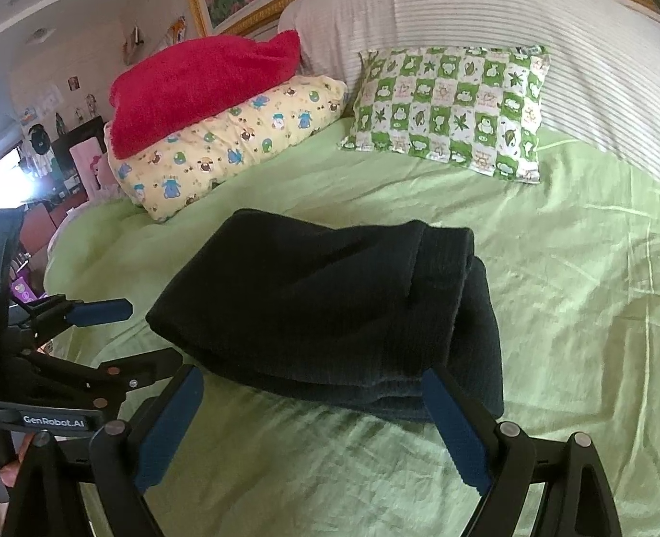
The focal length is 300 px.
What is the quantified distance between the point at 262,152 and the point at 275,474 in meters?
0.54

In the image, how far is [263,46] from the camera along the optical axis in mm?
508

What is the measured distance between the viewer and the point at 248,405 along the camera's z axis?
18.7 cm

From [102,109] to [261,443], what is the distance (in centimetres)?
314.9

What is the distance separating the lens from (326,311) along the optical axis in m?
0.17

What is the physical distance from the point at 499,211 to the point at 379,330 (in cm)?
25.9

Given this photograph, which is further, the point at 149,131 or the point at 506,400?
the point at 149,131

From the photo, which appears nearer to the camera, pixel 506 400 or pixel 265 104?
pixel 506 400

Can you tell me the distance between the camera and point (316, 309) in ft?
0.56

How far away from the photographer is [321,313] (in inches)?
6.63

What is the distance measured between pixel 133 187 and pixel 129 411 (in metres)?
0.39

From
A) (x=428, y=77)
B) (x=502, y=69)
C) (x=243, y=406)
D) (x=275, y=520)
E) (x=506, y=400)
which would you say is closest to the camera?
(x=275, y=520)

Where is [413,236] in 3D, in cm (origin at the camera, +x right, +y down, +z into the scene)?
(4.9, -1.9, 16.8)

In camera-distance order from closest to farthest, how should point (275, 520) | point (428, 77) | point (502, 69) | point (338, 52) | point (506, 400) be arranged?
point (275, 520), point (506, 400), point (502, 69), point (428, 77), point (338, 52)

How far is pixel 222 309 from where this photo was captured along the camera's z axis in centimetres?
18.6

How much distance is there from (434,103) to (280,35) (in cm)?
42.4

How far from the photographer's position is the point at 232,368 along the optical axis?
0.557ft

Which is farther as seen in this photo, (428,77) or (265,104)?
(265,104)

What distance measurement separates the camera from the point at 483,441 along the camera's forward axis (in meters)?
0.06

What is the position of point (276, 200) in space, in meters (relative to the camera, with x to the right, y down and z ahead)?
(-0.077, -0.100, 0.416)

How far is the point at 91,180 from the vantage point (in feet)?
4.28

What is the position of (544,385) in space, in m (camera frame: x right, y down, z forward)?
(0.154, 0.080, 0.155)

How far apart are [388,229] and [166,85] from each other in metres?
0.52
